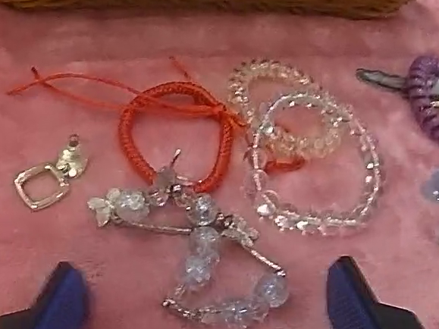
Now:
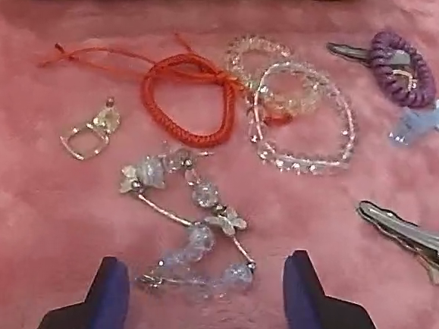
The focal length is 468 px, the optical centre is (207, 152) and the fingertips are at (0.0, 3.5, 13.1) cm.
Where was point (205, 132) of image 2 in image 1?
[191, 179]
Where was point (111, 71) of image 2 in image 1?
[87, 102]
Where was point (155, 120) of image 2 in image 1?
[131, 164]
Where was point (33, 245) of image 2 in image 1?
out of view
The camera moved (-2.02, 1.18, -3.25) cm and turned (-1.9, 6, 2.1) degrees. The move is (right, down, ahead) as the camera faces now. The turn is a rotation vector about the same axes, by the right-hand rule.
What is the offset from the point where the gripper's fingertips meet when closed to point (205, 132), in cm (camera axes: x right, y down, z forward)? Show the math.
Same point in image 1: (191, 179)
Lens distortion: small
Corrected for the turn = (191, 179) rotated by (1.9, -6, -2.1) degrees = (142, 165)
Shift in x = 142 - 205 = -63 px
Pixels from centre = 142 - 207 = -65 px
Depth = (focal length * move right - pixels from centre * move ahead) / shift = (468 * (-2.02) - (-65) * (-3.25)) / (-63) = (-945.36 - 211.25) / (-63) = -1156.61 / (-63) = 18.4 cm
Right of the camera = (x - centre x) * depth / focal length = (205 - 207) * 18.4 / 468 = -0.1 cm
Down from the camera = (y - centre y) * depth / focal length = (132 - 152) * 18.4 / 468 = -0.8 cm
Offset = (right, down, depth) - fingertips = (-0.1, -0.8, 18.4) - (0.0, 3.5, 13.1) = (-0.1, -4.3, 5.3) cm
Between the fingers? no
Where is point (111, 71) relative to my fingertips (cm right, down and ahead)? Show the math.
Same point in image 1: (87, 102)
Lens distortion: small
Corrected for the turn = (87, 102) rotated by (1.9, -6, -2.1) degrees = (30, 90)
Shift in x = 30 - 111 = -81 px
Pixels from centre = 30 - 207 = -177 px
Depth = (focal length * move right - pixels from centre * move ahead) / shift = (468 * (-2.02) - (-177) * (-3.25)) / (-81) = (-945.36 - 575.25) / (-81) = -1520.61 / (-81) = 18.8 cm
Right of the camera ≈ -4.0 cm
Down from the camera ≈ -3.3 cm
Offset = (right, down, depth) - fingertips = (-4.0, -3.3, 18.8) - (0.0, 3.5, 13.1) = (-4.0, -6.8, 5.7) cm
Between the fingers? no
